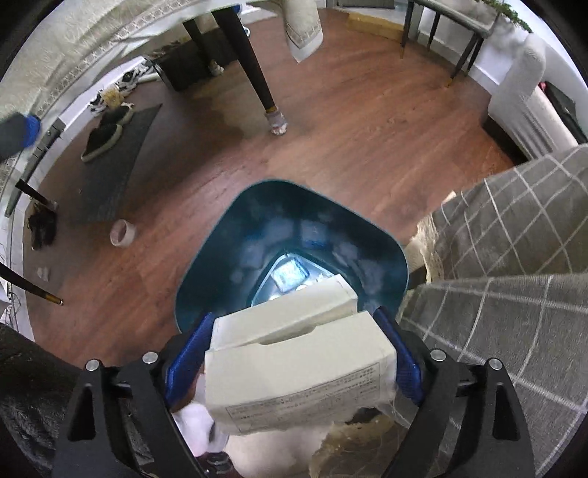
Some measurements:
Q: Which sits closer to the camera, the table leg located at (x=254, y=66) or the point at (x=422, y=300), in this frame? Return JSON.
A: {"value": "point at (x=422, y=300)"}
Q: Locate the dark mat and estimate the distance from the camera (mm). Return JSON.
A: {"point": [114, 162], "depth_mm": 657}
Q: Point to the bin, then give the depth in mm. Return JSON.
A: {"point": [228, 257], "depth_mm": 324}
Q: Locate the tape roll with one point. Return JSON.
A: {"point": [123, 232]}
